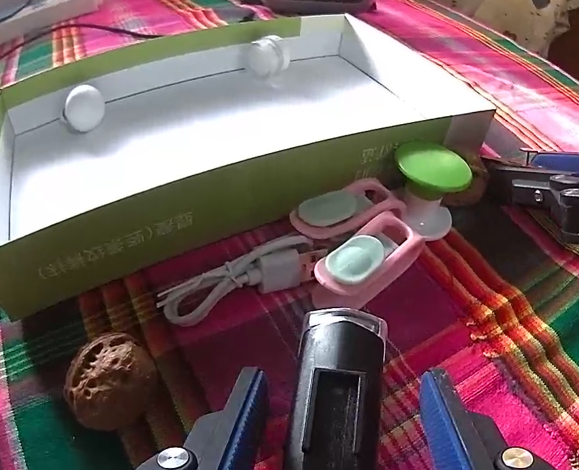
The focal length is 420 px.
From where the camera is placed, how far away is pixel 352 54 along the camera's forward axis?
279mm

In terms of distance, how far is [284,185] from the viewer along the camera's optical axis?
0.156m

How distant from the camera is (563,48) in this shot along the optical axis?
0.824 m

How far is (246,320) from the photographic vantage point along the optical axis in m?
0.140

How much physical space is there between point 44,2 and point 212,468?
51.7cm

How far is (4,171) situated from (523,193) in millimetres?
248

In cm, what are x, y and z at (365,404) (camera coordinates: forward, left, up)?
(10.0, -1.9, -4.4)

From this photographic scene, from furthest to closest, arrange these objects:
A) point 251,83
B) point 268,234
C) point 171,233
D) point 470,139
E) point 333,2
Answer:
point 333,2 → point 251,83 → point 470,139 → point 268,234 → point 171,233

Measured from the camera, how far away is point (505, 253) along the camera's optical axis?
0.169m

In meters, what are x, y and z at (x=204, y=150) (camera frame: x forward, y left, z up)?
(0.202, 0.042, 0.042)

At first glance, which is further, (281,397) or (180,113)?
(180,113)

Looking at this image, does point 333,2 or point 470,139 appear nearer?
point 470,139

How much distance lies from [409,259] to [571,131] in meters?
0.230

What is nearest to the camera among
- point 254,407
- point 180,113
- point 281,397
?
point 254,407

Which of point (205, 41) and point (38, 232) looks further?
point (205, 41)

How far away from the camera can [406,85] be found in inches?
9.56

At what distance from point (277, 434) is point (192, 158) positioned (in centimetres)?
13.4

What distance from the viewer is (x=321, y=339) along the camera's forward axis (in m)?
0.112

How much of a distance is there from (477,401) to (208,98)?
212mm

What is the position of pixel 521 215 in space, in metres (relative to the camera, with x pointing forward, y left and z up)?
(0.189, -0.117, 0.012)

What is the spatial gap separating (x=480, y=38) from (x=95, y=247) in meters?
0.443

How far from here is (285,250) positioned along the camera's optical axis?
0.143 meters

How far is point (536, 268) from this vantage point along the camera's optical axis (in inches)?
6.43
